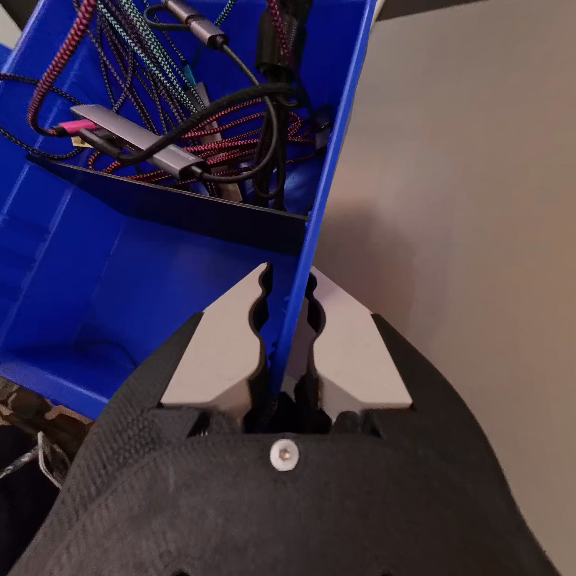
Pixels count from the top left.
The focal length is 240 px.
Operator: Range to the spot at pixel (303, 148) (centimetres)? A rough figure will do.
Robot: 21 cm.
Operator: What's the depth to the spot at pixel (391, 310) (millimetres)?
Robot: Maybe 218 mm.
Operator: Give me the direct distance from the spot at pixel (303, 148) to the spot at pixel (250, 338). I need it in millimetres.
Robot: roughly 190 mm
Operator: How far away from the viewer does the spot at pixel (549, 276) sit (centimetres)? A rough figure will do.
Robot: Close to 18 cm.
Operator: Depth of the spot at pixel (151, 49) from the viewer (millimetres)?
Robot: Its depth is about 149 mm.
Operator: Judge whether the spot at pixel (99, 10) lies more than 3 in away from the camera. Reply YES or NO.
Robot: YES
